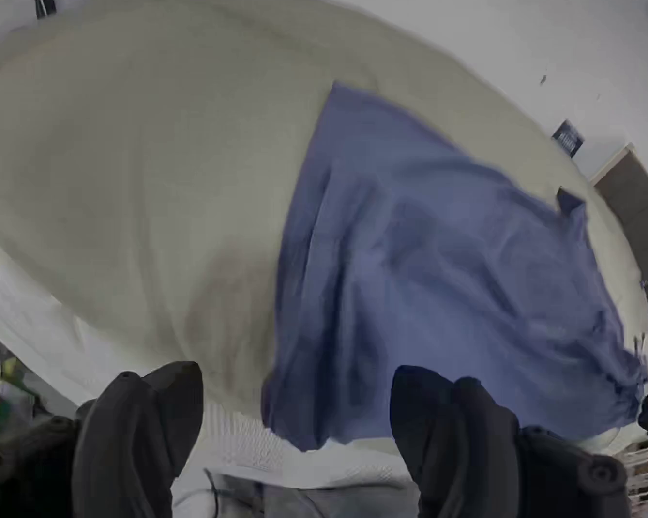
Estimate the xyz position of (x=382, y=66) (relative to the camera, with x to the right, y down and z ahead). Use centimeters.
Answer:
(10.2, -30.9, 36.9)

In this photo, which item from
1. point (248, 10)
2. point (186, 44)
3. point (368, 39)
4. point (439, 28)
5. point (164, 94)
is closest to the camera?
point (164, 94)

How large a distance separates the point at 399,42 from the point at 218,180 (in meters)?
0.70

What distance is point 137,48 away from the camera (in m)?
0.21

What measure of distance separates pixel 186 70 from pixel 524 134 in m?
0.80

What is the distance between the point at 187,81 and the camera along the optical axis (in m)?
0.21

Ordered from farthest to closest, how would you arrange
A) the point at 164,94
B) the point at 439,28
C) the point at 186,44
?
the point at 439,28 → the point at 186,44 → the point at 164,94

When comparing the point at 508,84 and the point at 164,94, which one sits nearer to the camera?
the point at 164,94

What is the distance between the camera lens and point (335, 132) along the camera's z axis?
0.24 meters

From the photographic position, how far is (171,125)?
0.18m

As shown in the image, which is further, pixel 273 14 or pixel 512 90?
pixel 512 90

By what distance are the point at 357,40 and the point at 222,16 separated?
256 millimetres

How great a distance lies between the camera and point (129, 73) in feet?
0.64

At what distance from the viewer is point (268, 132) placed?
0.691ft

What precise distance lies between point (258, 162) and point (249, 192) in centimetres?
2.9

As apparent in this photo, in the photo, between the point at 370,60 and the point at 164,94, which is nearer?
the point at 164,94

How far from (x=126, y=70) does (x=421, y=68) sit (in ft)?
1.75

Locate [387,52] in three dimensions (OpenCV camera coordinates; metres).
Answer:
(0.137, -0.410, 0.440)

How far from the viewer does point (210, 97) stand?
0.683 ft

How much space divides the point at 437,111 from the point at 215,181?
342 millimetres

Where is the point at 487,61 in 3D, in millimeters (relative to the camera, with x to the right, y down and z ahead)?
(671, -766, 779)

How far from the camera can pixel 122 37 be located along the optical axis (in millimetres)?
219

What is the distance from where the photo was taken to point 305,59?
0.29 meters
